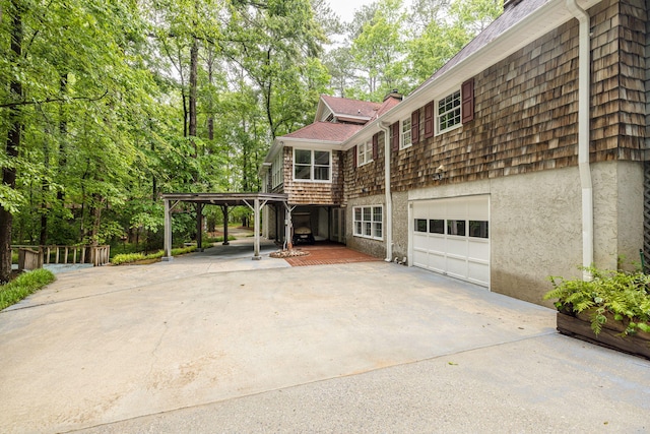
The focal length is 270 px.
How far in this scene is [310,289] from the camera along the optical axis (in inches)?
237

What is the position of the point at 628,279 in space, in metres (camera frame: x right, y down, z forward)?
(3.69, 0.75, 3.32)

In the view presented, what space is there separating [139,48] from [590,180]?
52.2ft

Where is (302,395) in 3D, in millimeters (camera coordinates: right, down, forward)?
(-197, 1544, 2357)

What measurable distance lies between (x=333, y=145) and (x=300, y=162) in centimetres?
173

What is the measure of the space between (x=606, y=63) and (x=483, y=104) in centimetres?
206

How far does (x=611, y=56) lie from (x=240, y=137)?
873 inches

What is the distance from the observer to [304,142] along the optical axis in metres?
12.0

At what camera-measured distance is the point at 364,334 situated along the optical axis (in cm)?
362

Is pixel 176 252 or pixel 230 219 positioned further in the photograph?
pixel 230 219

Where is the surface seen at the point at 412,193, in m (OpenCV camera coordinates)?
(2.65, -0.70, 8.23)

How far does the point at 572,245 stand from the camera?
13.8 feet

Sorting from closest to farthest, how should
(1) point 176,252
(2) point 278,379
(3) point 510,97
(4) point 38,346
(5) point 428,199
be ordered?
(2) point 278,379
(4) point 38,346
(3) point 510,97
(5) point 428,199
(1) point 176,252

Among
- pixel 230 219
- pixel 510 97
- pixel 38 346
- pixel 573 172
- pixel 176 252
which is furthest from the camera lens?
pixel 230 219

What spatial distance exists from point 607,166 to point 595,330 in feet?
7.42

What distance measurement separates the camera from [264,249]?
13453mm

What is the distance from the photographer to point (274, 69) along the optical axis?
17188 millimetres

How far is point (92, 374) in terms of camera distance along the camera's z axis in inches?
107

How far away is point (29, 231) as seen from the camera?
11758 millimetres

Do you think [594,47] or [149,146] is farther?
[149,146]

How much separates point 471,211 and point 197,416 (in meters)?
6.36

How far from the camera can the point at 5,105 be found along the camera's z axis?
5.26 meters

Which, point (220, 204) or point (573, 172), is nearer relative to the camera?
point (573, 172)
